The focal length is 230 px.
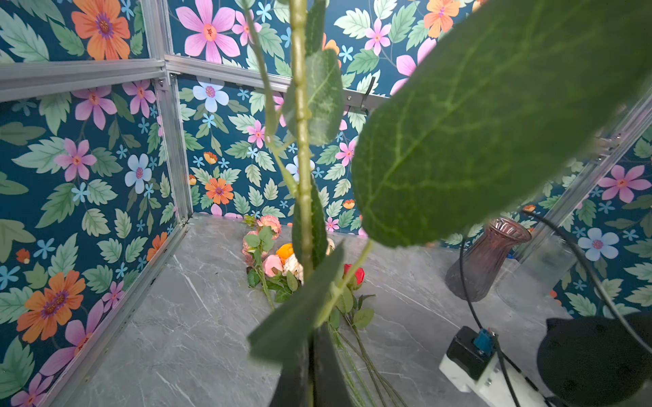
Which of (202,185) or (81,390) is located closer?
(81,390)

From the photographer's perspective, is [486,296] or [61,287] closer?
[61,287]

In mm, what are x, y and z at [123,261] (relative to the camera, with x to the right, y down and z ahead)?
(-433, 118, 521)

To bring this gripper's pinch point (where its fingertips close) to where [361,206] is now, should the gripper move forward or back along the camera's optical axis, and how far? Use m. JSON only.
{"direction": "back", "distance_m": 0.017}

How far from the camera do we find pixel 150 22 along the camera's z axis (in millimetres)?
486

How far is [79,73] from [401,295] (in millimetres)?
755

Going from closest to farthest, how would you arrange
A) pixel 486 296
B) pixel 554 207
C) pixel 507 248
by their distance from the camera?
pixel 507 248 → pixel 486 296 → pixel 554 207

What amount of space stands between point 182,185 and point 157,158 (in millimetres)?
100

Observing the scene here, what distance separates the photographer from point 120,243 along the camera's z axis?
504 mm

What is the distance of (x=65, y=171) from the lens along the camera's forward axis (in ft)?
1.196

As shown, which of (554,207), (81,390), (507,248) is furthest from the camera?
(554,207)

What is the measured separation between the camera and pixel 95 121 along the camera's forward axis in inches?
16.00

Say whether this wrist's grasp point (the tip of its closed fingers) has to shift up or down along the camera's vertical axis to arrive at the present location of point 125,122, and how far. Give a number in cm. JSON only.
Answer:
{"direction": "up", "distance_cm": 21.4}

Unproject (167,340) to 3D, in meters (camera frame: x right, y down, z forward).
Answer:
(-0.270, 0.234, 0.424)

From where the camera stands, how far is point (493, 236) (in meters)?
0.544

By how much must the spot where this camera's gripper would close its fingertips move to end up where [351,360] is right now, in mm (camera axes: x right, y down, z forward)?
(78, 233, 352)

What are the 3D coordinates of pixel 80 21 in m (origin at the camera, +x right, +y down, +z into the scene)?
(-0.363, -0.272, 0.355)

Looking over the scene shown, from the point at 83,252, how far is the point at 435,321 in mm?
758

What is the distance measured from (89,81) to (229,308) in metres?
0.445

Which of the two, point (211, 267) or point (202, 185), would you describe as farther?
point (202, 185)

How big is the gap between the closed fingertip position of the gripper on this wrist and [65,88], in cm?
46.3

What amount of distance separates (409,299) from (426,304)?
0.046 meters

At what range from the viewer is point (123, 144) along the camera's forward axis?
478 mm

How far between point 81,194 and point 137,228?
17.2 cm

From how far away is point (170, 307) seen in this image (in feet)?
1.554

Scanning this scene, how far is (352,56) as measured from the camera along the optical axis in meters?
0.536

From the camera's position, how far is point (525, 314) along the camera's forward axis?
2.033ft
